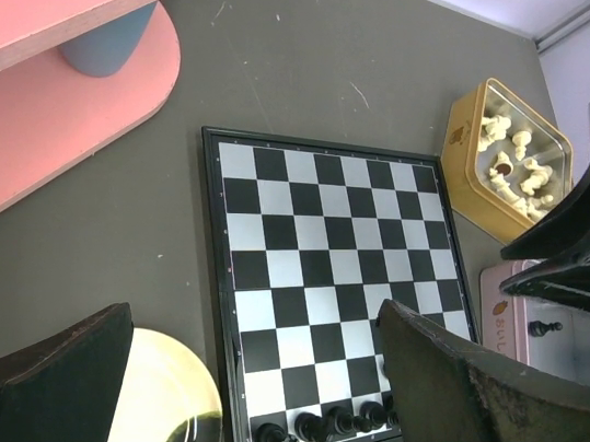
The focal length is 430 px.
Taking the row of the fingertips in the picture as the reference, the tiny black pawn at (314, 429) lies below it.
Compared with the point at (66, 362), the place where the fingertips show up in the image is higher.
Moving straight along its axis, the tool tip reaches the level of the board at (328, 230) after 9 in.
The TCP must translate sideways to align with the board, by 3 in to the right.
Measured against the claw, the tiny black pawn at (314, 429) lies right.
